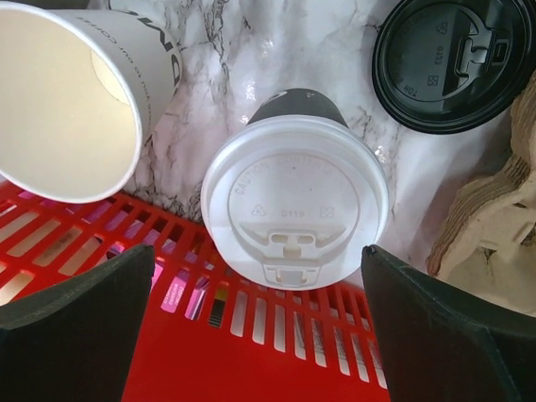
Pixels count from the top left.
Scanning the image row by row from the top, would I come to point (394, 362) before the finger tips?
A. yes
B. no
B
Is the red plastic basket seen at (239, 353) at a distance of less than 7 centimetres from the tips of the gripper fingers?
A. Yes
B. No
B
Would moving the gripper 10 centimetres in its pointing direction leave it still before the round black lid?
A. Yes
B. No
A
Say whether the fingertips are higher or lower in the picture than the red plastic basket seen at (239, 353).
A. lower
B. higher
B
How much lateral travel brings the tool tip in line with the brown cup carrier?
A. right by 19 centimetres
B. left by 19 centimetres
A
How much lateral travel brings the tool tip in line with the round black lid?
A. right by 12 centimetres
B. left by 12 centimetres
A
